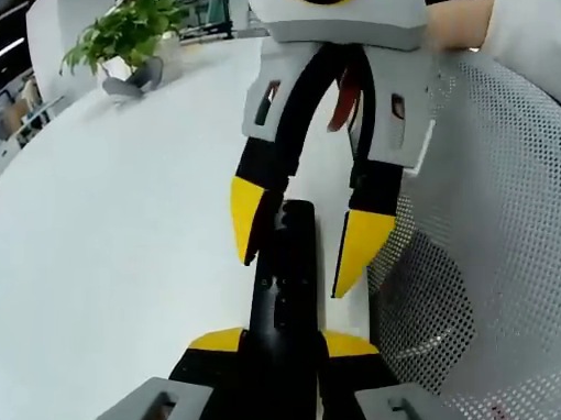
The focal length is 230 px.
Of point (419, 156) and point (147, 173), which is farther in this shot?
point (147, 173)

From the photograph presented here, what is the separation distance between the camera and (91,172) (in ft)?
0.826

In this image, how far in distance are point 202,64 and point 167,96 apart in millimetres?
319

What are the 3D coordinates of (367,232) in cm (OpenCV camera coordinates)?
(4.2, 1.1, 10.6)

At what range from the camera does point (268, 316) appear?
11.7 centimetres

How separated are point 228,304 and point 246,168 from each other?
8.6 cm

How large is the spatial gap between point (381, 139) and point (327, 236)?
0.093 meters

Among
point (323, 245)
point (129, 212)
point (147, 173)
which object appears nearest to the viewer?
point (323, 245)

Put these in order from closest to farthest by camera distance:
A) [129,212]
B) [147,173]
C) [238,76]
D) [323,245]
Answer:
[323,245] → [129,212] → [147,173] → [238,76]

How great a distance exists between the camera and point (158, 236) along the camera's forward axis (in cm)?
17.6

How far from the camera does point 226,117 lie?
0.317 m

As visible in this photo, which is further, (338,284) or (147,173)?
(147,173)

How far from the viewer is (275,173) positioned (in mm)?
119

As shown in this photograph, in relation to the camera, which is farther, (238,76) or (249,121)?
(238,76)

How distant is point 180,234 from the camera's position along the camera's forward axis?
177mm

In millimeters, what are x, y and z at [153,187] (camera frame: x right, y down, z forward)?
(-134, -24, 219)

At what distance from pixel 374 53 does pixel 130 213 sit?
233mm

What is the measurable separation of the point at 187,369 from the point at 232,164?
0.665ft

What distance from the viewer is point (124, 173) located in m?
0.240

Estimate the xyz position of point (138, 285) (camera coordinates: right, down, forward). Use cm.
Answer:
(-10.8, 5.6, 14.6)

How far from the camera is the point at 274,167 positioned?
0.389 ft

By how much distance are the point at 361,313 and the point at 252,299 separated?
0.069 meters

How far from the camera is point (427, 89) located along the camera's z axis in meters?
0.080
